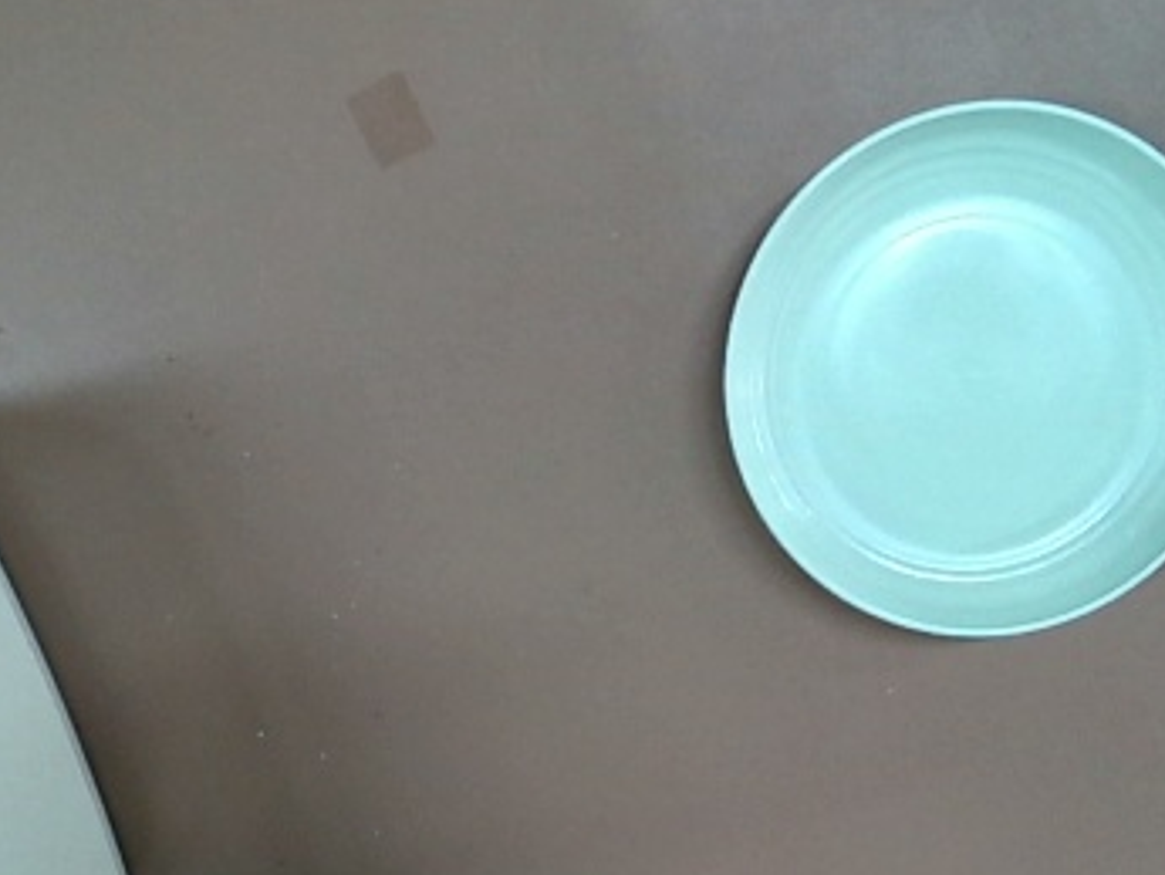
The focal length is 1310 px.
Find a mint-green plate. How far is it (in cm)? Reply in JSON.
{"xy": [991, 373], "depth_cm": 50.7}
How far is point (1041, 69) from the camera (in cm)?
49.1
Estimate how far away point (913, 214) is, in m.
0.494
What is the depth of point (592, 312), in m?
0.511
